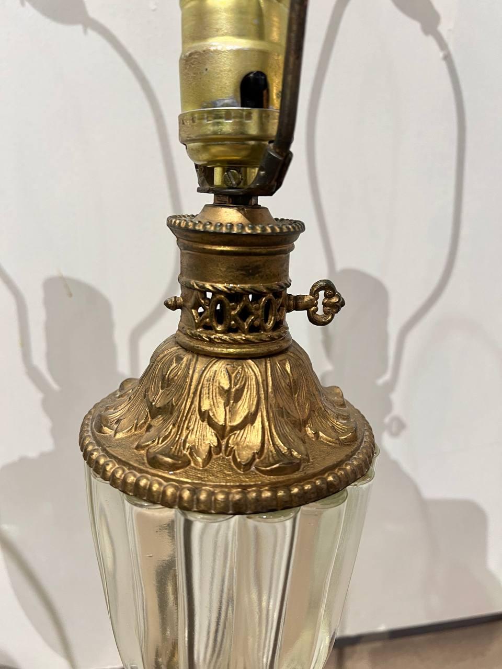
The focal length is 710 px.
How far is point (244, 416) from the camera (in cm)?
23.4
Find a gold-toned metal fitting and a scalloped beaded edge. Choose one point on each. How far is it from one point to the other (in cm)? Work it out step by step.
Gold-toned metal fitting: at (230, 384), depth ≈ 23.6 cm
Scalloped beaded edge: at (224, 494), depth ≈ 22.1 cm
Offset across the image ≈ 3.3 cm
Depth offset = 23.6 - 22.1 = 1.5 cm
Straight-line distance = sqrt(offset across the image^2 + depth offset^2) = sqrt(3.3^2 + 1.5^2) = 3.6 cm
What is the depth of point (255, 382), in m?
0.238
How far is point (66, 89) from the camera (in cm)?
30.9
